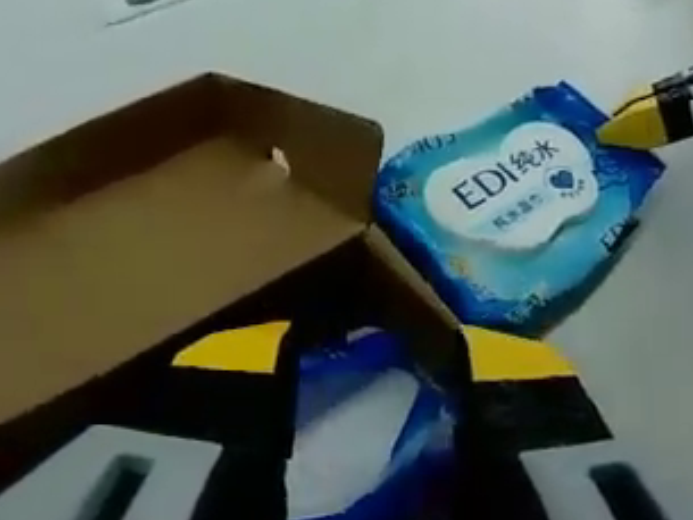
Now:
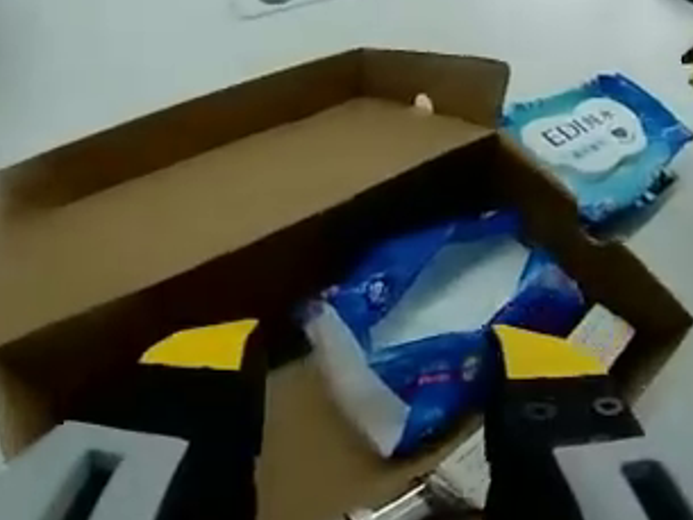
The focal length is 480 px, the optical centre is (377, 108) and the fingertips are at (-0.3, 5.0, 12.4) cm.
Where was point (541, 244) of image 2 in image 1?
[432, 375]
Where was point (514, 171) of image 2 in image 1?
[389, 286]
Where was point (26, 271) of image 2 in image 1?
out of view
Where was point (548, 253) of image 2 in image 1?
[441, 391]
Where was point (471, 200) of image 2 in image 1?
[339, 311]
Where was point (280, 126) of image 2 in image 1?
[131, 176]
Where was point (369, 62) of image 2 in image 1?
[222, 93]
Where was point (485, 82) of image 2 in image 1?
[351, 151]
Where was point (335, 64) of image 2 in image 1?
[183, 95]
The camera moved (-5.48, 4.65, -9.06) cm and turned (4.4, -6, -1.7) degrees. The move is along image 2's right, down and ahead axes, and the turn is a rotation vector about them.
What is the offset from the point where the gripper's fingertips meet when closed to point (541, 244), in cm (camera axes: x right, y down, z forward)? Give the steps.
Same point in image 1: (432, 375)
Lens distortion: too large to triangulate
Estimated depth ≈ 24.9 cm
Right of the camera ≈ 9.2 cm
Down from the camera ≈ 7.5 cm
Offset = (right, down, depth) − fingertips = (9.2, 7.5, 24.9) − (-0.3, 5.0, 12.4) = (9.5, 2.5, 12.5) cm
Would closing now pinch that exact spot? no
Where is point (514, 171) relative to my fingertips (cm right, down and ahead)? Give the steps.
Same point in image 1: (389, 286)
Lens distortion: small
Without the rotation = (389, 286) rotated by (-4.4, 6, 1.7) degrees = (435, 332)
Parallax in y = 332 − 171 = 161 px
Pixels from centre = 332 − 108 = 224 px
Depth = (focal length × move down − pixels from centre × move ahead) / parallax = (480 × 4.65 − 224 × (-9.06)) / 161 = (2232 − (-2029.44)) / 161 = 4261.44 / 161 = 26.5 cm
Right of the camera ≈ 7.8 cm
Down from the camera ≈ 3.6 cm
Offset = (right, down, depth) − fingertips = (7.8, 3.6, 26.5) − (-0.3, 5.0, 12.4) = (8.1, -1.4, 14.1) cm
Would closing now pinch that exact spot? no
